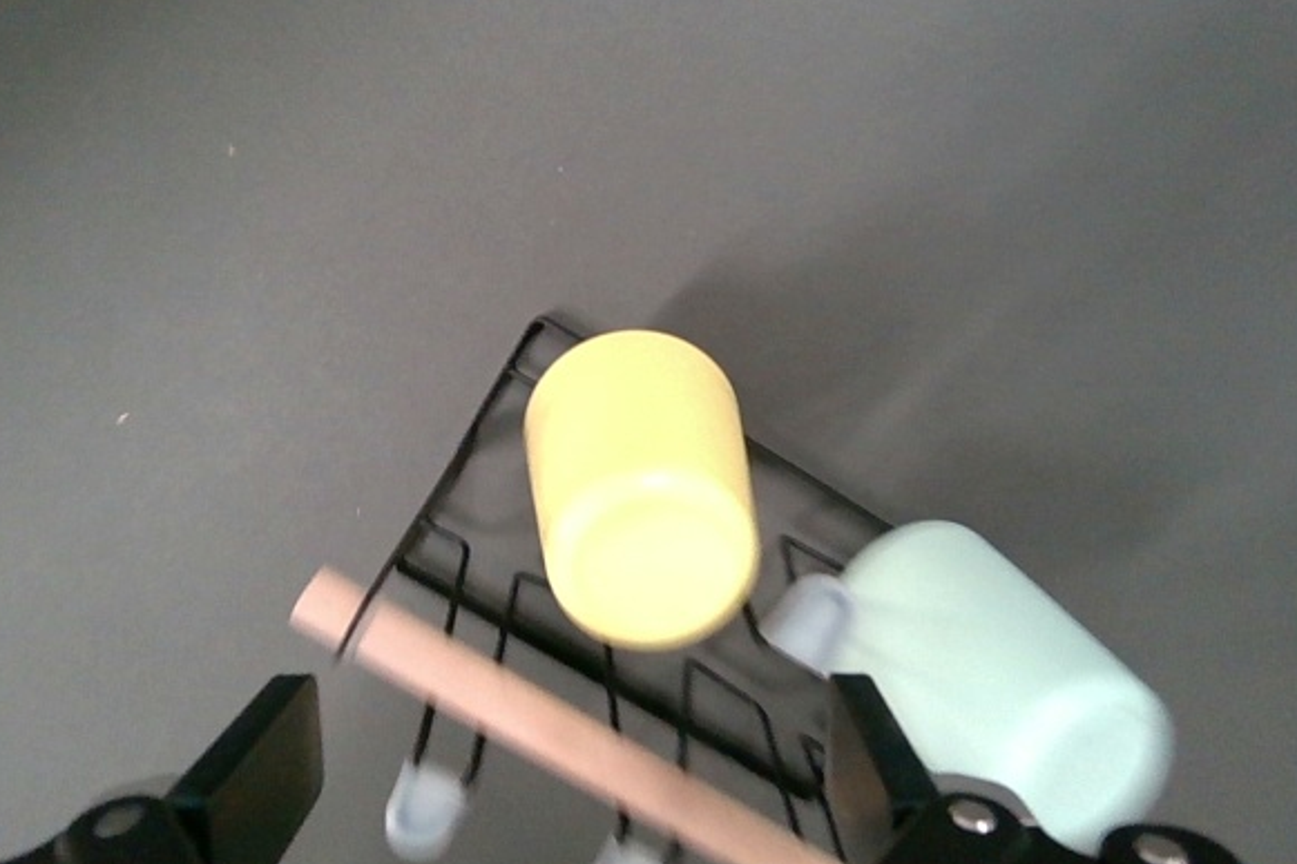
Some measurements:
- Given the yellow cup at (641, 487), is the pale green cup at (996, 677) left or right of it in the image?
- Right
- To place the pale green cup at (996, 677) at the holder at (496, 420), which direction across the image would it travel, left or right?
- Left
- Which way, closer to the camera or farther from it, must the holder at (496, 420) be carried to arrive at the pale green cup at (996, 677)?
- Closer
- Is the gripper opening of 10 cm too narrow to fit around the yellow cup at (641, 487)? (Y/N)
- N
